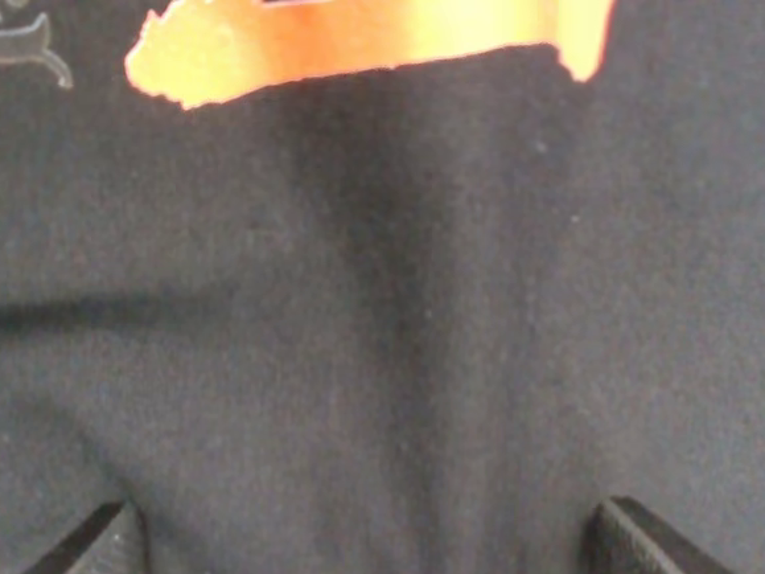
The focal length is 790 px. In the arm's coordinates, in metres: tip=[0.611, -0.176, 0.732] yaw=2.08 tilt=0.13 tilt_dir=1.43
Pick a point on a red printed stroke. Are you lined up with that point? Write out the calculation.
Red printed stroke: pixel (369, 41)
Where the gripper would land: (369, 524)
Offset right in the image ≈ 0.000 m
Offset up in the image ≈ 0.068 m
Image right, in the arm's axes = (cos(yaw), sin(yaw)) = (cos(2.08), sin(2.08)) = (-0.487, 0.873)
Image up, in the arm's axes = (-sin(yaw), cos(yaw)) = (-0.873, -0.487)
Move = offset right × image right + offset up × image up = 0.000 × (-0.487, 0.873) + 0.068 × (-0.873, -0.487) = (-0.059, -0.033) m
Target = tip + move = (0.611, -0.176) + (-0.059, -0.033) = (0.552, -0.209) m
Length of the move = √((-0.059)² + (-0.033)²) = 0.068 m
Lined up (within 0.02 m)? 0.068 ≥ 0.02, so no
